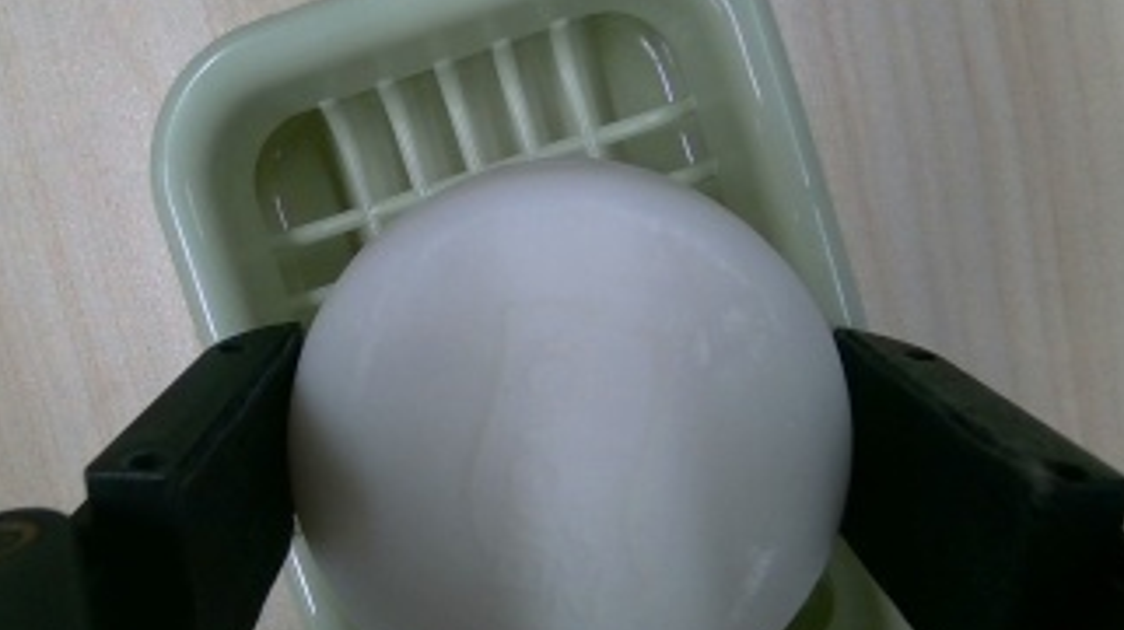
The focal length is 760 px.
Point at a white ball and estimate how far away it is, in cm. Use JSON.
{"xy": [572, 432], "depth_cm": 7.1}
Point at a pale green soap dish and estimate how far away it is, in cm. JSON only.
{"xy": [576, 40], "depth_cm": 11.7}
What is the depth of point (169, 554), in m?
0.064
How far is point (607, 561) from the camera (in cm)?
7.2
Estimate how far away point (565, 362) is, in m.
0.071
